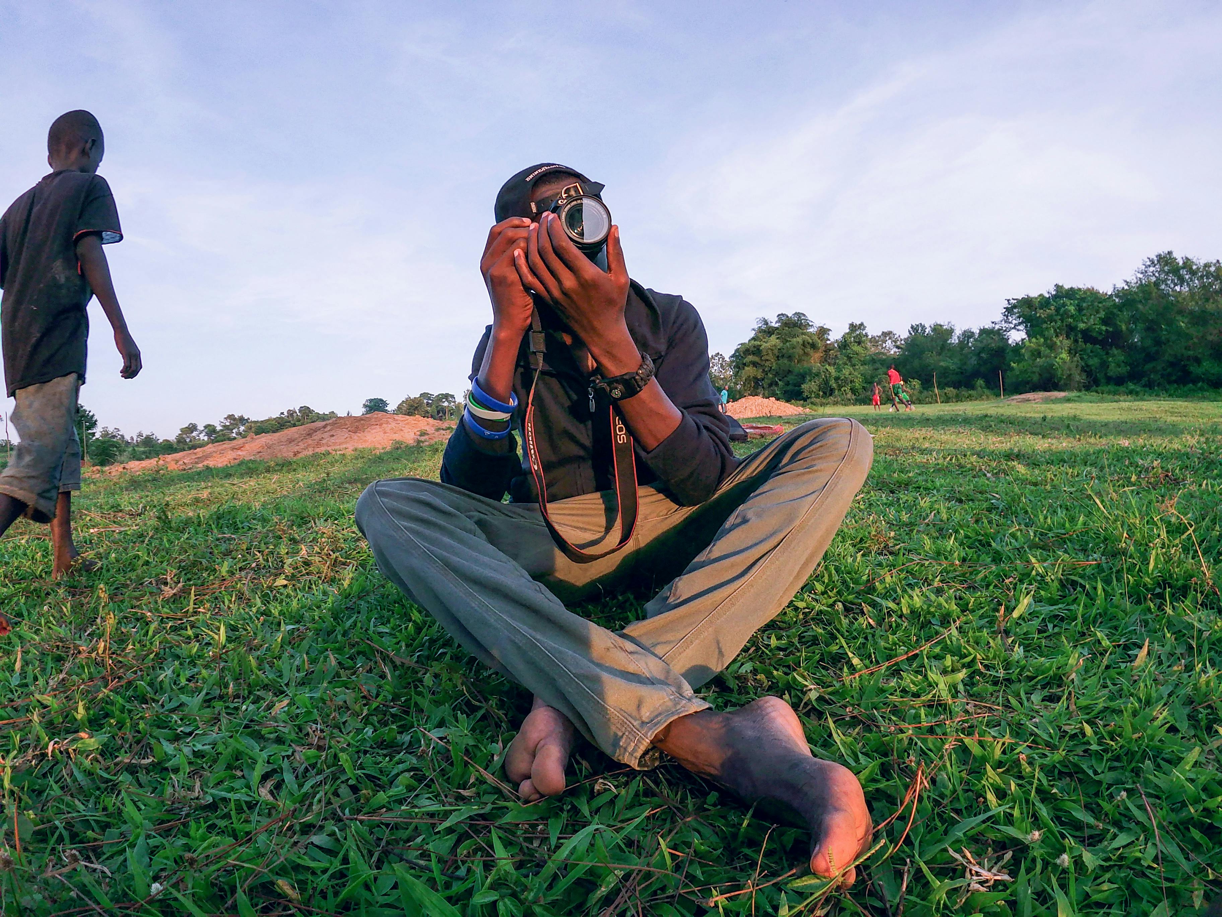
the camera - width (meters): 0.11
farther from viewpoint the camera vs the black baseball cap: black baseball cap
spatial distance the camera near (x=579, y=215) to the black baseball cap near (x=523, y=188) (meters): 0.30
